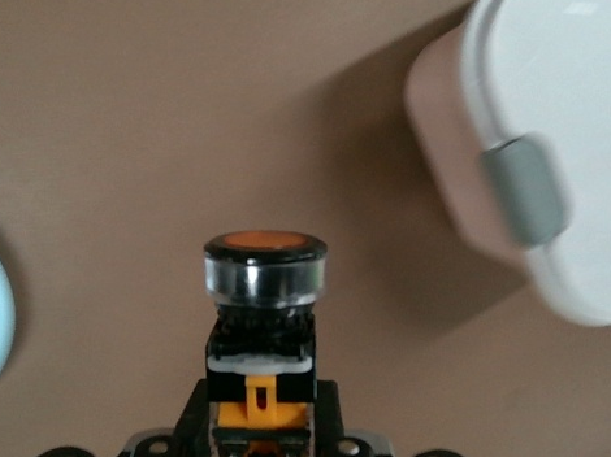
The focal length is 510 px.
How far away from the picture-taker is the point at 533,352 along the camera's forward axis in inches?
19.76

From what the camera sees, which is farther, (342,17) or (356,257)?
(356,257)

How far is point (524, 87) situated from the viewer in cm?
28.6

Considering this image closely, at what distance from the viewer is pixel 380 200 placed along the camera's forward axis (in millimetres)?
440

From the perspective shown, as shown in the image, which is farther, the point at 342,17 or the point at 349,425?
the point at 349,425

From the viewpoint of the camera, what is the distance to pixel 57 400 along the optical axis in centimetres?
39.7

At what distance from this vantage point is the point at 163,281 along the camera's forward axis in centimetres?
40.5

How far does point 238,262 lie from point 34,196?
1.025 ft

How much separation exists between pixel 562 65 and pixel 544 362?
329 millimetres

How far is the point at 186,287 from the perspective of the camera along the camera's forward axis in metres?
0.41

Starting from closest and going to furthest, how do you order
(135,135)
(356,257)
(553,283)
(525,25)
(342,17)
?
(525,25) < (553,283) < (135,135) < (342,17) < (356,257)

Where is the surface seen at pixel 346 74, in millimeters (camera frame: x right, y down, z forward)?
(33, -126, 416)

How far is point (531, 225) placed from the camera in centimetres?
29.8

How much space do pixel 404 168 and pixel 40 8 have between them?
0.31 meters

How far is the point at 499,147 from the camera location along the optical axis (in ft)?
0.96

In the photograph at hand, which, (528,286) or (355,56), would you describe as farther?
(528,286)

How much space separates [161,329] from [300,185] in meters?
0.17

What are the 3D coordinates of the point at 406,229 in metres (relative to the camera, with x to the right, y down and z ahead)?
(0.089, 0.001, 0.450)

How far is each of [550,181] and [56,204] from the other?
342 millimetres

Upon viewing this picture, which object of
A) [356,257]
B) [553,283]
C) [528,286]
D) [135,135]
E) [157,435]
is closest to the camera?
[157,435]

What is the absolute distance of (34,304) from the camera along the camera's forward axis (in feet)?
1.26

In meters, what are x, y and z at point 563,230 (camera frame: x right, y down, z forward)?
(0.155, 0.001, 0.304)

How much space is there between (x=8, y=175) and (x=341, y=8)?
0.942ft
